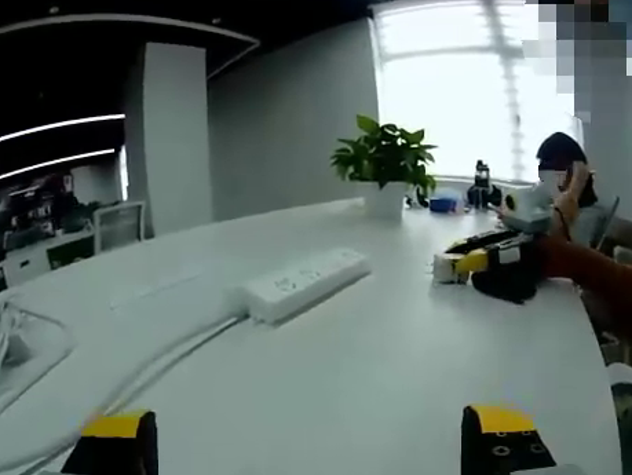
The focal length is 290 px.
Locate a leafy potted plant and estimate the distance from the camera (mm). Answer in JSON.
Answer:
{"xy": [387, 167], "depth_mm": 909}

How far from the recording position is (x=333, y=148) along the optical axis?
2695 mm

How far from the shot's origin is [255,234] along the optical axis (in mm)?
754

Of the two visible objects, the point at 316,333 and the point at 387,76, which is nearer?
the point at 316,333

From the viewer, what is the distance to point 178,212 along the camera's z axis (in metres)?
2.788

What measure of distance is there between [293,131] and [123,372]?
2992 millimetres

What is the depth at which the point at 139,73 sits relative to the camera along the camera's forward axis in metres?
2.381

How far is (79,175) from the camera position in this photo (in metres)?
4.007

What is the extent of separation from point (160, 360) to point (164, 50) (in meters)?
3.510

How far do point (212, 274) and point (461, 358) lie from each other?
38.3 centimetres

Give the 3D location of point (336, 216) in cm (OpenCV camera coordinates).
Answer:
(7.0, -7.0, 98.8)

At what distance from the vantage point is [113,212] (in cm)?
165.3

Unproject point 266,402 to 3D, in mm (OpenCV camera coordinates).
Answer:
(-34, 112, 174)

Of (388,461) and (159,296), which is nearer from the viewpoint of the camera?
(388,461)

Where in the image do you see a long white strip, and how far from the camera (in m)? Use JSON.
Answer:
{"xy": [304, 282], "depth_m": 0.327}

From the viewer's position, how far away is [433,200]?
3.716ft

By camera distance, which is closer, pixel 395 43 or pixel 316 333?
pixel 316 333

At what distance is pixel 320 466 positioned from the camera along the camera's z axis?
0.404 feet

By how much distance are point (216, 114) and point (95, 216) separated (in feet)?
8.400
